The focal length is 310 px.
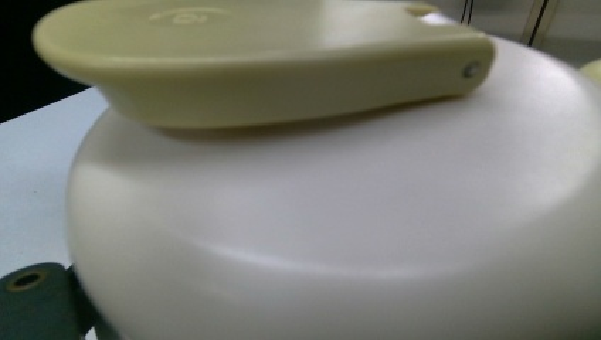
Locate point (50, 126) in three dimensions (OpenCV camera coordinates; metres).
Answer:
(-0.249, -0.043, 0.305)

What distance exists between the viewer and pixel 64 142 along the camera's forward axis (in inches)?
10.89

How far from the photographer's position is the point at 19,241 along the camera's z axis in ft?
0.606

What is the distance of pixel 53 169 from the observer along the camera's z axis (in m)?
0.244

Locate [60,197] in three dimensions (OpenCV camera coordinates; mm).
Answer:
(-168, 20, 214)

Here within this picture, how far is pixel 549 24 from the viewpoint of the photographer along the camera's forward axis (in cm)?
104.1

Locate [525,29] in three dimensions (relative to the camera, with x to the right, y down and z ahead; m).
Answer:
(0.789, -0.493, 1.071)

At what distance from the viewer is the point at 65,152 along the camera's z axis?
0.863ft

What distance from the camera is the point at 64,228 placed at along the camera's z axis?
0.190 metres

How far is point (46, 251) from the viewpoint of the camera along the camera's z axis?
17.7 cm

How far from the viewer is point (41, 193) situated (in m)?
0.220

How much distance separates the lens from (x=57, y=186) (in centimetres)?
22.5
